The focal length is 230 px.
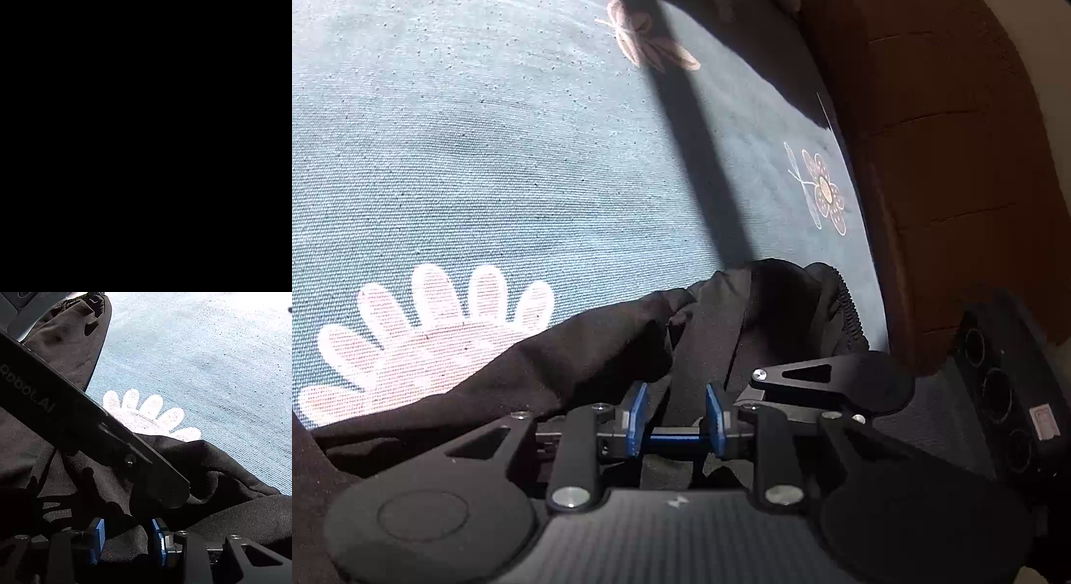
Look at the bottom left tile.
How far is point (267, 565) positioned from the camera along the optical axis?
6.6cm

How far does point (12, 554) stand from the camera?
0.211 feet

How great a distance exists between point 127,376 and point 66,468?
0.115 m

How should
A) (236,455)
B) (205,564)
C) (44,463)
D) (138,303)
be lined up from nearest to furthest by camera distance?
1. (205,564)
2. (236,455)
3. (44,463)
4. (138,303)

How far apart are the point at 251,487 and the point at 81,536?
0.402ft

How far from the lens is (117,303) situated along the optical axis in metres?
0.336

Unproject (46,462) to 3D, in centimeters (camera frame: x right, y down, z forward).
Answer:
(-9.2, 2.2, 20.5)

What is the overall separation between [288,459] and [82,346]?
0.905ft

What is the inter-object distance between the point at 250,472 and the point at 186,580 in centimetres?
12.6

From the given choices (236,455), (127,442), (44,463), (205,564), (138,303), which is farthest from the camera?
(138,303)

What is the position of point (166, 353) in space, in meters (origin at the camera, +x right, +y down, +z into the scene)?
(0.023, -0.093, 0.250)

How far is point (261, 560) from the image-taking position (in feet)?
0.227

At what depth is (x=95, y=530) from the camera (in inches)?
3.91

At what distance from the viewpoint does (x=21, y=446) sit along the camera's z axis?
235 mm

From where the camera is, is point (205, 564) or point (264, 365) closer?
point (205, 564)

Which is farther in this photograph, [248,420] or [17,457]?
[17,457]

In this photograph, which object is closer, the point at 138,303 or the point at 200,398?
the point at 200,398

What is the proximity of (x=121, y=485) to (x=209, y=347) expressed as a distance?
0.576ft

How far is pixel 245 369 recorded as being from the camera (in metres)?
0.215

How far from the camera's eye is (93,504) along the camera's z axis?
164 mm

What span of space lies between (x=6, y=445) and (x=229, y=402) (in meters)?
0.242

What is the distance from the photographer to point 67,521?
164 mm

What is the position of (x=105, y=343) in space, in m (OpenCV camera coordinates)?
(-0.051, -0.122, 0.285)
